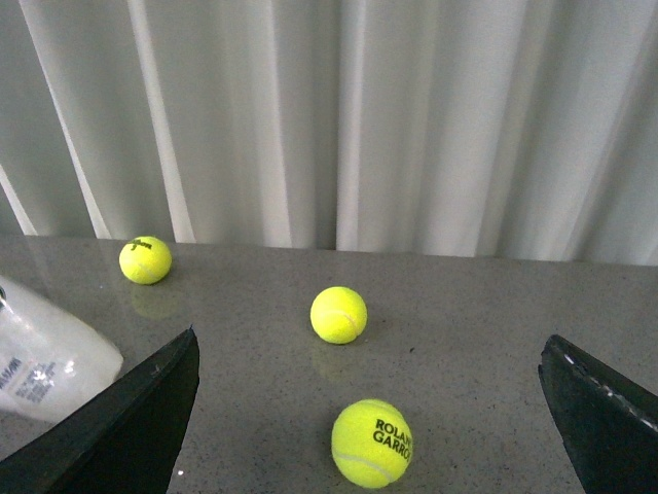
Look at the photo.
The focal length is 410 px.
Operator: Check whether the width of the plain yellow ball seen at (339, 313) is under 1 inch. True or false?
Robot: False
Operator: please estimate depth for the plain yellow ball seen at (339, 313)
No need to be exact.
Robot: 18 inches
